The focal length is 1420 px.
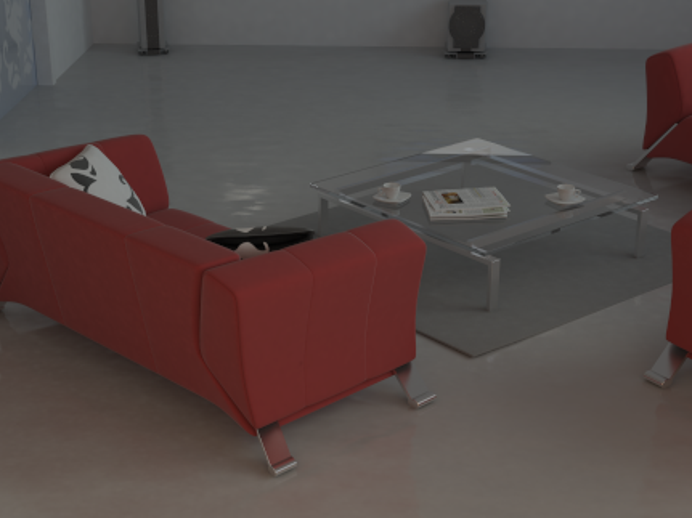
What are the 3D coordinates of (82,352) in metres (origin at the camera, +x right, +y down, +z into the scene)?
(-1.07, 0.38, 5.74)

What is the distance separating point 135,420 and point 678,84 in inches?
143

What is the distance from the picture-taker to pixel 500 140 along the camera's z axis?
8371 mm

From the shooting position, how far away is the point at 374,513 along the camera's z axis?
4613 mm

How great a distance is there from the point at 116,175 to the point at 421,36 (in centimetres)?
493

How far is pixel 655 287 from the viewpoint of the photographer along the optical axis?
20.8 feet

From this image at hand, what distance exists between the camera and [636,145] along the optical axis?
8268 millimetres

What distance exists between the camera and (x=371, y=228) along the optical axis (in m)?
5.10

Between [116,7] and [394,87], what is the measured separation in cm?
240

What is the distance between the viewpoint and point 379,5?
10373 millimetres

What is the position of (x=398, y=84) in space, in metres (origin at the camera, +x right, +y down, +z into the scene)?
(0.34, -1.14, 9.52)

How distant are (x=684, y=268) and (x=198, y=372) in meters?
1.84

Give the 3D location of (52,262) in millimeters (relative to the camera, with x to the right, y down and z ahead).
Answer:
(-1124, 11, 5400)

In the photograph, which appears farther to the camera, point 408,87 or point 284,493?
point 408,87

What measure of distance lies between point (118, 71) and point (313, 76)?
4.50ft

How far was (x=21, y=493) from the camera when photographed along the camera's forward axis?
4.71m

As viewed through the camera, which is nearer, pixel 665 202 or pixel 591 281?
pixel 591 281

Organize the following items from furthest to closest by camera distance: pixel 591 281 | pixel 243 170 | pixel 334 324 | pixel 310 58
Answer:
pixel 310 58 > pixel 243 170 > pixel 591 281 > pixel 334 324

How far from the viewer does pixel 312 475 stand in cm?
484

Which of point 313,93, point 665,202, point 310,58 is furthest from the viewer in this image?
point 310,58

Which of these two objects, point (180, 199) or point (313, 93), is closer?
point (180, 199)

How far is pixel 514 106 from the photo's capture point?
9009 mm

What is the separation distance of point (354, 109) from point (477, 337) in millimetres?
3401
